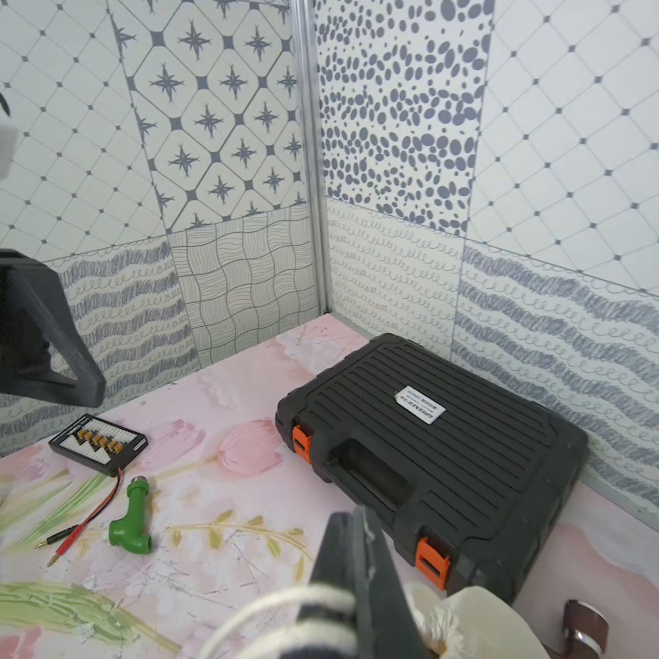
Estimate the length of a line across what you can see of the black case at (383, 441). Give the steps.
True span: about 37.0 cm
Edge pixels: (290, 393), (550, 528)
Apparent span = sqrt((550 - 290)^2 + (528 - 393)^2) = 293 px
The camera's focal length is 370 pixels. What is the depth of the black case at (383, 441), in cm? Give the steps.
Distance from the camera = focal length * true span / apparent span = 370 * 37.0 / 293 = 46.7 cm
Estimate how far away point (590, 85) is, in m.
0.40
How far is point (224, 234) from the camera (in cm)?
76.2
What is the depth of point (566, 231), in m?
0.47
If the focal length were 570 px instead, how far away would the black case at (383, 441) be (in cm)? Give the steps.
Distance from the camera = focal length * true span / apparent span = 570 * 37.0 / 293 = 72.0 cm
